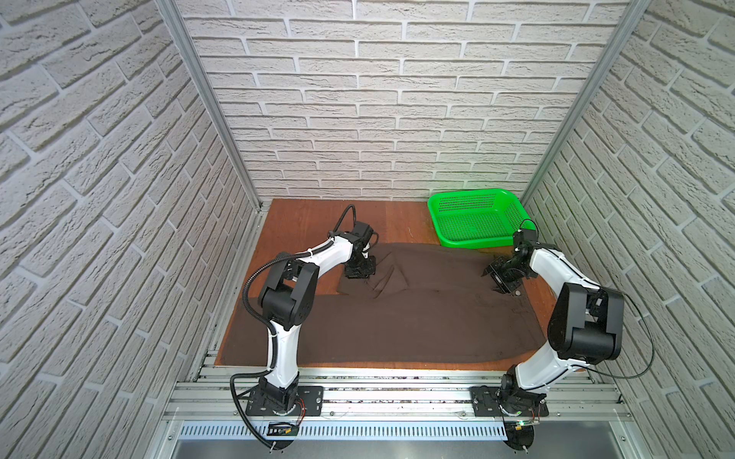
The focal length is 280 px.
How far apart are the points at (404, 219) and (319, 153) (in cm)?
44.2
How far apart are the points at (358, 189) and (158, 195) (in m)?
0.713
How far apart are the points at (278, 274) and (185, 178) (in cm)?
49.7
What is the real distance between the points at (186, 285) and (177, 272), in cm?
5.8
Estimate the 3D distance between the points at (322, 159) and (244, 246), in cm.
48.0
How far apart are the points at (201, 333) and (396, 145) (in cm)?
93.0
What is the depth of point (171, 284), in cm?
74.5
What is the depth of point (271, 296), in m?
0.545
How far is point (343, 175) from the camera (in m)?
1.171
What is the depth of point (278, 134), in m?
1.025
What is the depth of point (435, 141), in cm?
105.3
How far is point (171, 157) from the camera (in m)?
0.739
